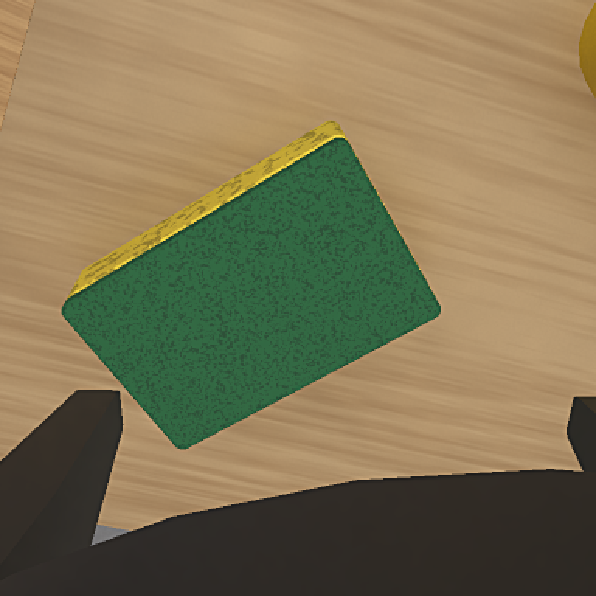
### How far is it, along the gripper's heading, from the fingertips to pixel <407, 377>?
13.7cm.

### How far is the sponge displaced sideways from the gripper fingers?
Left by 1.8cm.

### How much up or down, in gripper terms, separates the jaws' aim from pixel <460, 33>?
Up by 4.4cm.

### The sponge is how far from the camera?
20.6cm.

